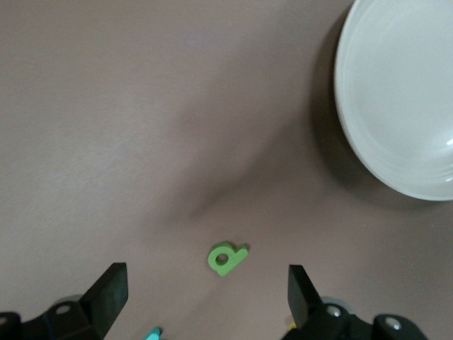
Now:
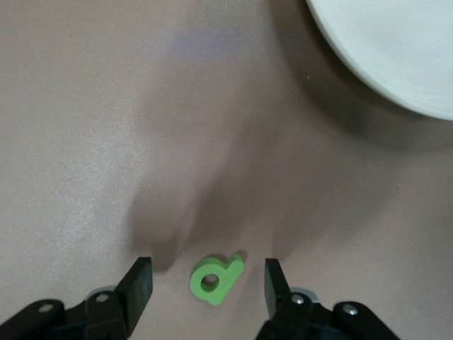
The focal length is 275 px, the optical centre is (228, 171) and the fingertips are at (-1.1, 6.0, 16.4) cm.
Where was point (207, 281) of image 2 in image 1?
[219, 258]
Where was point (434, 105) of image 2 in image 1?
[394, 178]
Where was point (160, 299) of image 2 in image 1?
[183, 262]
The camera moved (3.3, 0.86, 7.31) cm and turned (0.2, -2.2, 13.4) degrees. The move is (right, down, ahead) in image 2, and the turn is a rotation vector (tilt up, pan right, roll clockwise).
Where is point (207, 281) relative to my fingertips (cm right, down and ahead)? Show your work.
Same point in image 1: (219, 258)
Lens distortion: small
Corrected for the turn = (219, 258) rotated by (-0.2, 2.2, -13.4) degrees = (250, 258)
Disparity in x = 250 - 207 = 43 px
Pixels from centre = 250 - 228 = 22 px
Depth = (focal length × move right - pixels from centre × move ahead) / disparity = (275 × 3.3 - 22 × 7.31) / 43 = (907.5 - 160.82) / 43 = 746.68 / 43 = 17.4 cm
Right of the camera = (x - centre x) × depth / focal length = (207 - 228) × 17.4 / 275 = -1.3 cm
Down from the camera = (y - centre y) × depth / focal length = (281 - 171) × 17.4 / 275 = 7.0 cm
From the fingertips = (right, down, depth) - fingertips = (-1.3, 7.0, 17.4) - (-1.1, 6.0, 16.4) = (-0.2, 1.0, 1.0) cm
If I closed now, would that point be between the fingertips? maybe
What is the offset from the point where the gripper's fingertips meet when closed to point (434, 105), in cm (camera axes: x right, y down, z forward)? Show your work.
Same point in image 1: (394, 178)
Lens distortion: small
Corrected for the turn = (394, 178) rotated by (-0.2, 2.2, -13.4) degrees = (406, 138)
Disparity in y = 138 - 105 = 33 px
Pixels from centre = 138 - 171 = -33 px
Depth = (focal length × move down - pixels from centre × move ahead) / disparity = (275 × 0.86 - (-33) × 7.31) / 33 = (236.5 - (-241.23)) / 33 = 477.73 / 33 = 14.5 cm
Right of the camera ≈ 11.1 cm
Down from the camera ≈ -3.5 cm
From the fingertips = (right, down, depth) - fingertips = (11.1, -3.5, 14.5) - (-1.1, 6.0, 16.4) = (12.2, -9.5, -1.9) cm
If I closed now, would that point be between the fingertips? no
